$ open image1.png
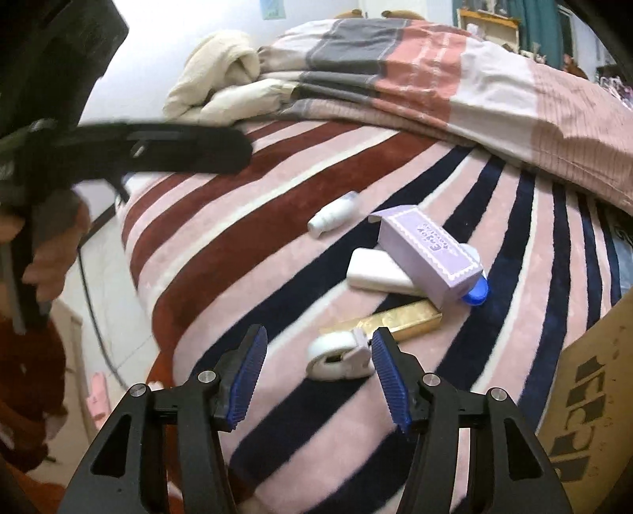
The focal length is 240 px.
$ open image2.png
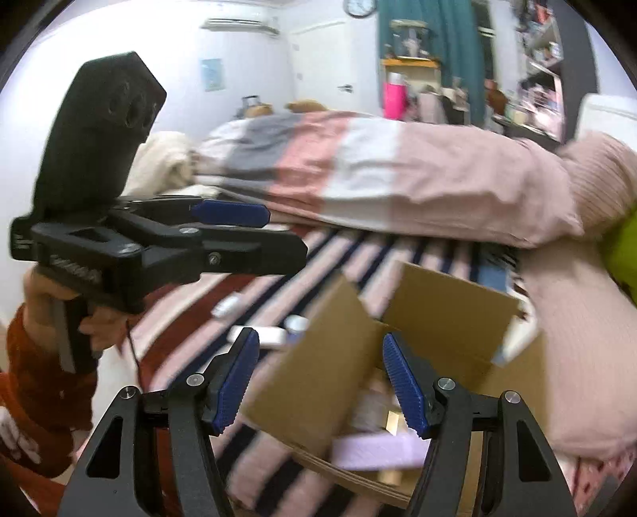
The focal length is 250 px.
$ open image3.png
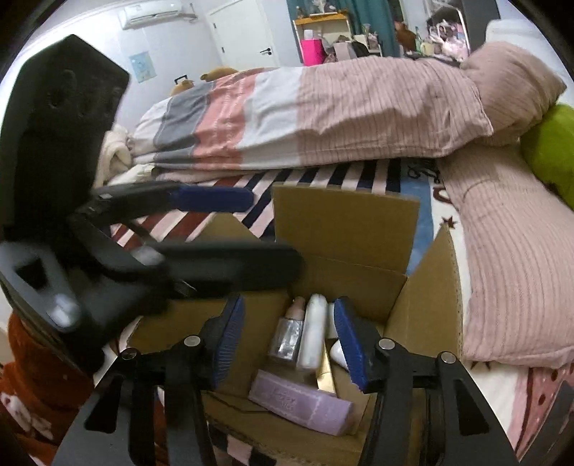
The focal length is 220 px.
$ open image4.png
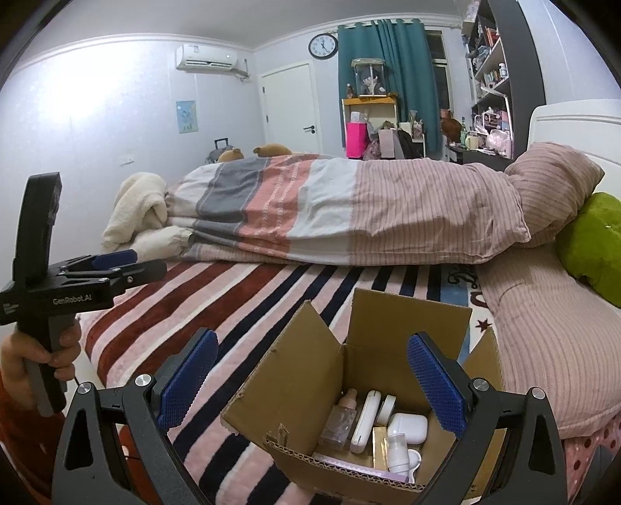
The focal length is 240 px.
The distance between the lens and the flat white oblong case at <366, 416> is 9.5 inches.
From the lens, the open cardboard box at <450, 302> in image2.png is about 7.8 inches away.
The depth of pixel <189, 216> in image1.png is 11.6 inches.
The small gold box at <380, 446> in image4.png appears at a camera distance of 8.3 inches.
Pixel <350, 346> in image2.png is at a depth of 8.4 inches.
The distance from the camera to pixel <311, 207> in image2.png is 23.4 inches.
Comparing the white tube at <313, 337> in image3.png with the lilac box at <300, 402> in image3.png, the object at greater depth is the white tube.
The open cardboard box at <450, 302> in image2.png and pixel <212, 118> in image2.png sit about 107.9 inches from each other.
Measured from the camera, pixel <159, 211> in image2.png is 5.2 inches away.
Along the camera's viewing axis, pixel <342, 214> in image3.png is 7.0 inches out.
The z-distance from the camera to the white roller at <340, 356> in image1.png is 5.4 inches.
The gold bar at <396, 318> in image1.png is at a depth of 6.3 inches.
